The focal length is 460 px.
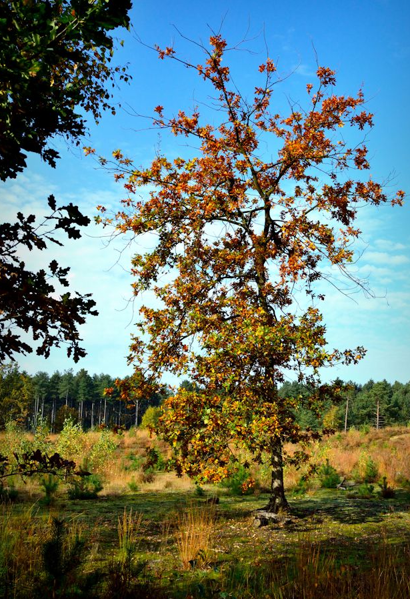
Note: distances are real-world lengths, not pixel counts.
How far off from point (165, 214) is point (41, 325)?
5.01 m

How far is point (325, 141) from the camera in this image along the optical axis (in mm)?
8127

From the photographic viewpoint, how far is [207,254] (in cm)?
818

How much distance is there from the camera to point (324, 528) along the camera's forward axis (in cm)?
803

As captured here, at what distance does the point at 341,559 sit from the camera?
238 inches

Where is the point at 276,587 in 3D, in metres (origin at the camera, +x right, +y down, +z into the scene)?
(0.68, 2.73, 4.39)

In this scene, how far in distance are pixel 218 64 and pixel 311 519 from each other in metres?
8.72

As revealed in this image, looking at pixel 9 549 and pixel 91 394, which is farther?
pixel 91 394

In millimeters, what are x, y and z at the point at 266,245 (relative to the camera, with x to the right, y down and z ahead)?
(1200, -1053, 8911)

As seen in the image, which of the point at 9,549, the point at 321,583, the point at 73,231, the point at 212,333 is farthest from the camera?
the point at 212,333

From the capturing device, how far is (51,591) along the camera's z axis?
404cm

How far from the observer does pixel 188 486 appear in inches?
543

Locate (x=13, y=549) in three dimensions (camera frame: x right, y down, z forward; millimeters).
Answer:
(-2416, 3141, 5890)

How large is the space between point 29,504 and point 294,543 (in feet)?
20.6

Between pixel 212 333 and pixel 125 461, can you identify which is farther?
pixel 125 461

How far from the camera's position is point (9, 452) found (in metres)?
13.7

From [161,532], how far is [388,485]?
8550mm

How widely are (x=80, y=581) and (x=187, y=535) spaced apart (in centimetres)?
149

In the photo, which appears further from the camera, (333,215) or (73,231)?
(333,215)

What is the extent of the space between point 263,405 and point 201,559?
7.63 ft

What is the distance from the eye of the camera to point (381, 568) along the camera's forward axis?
5111mm

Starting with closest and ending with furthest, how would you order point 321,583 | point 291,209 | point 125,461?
1. point 321,583
2. point 291,209
3. point 125,461

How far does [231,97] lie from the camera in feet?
28.9
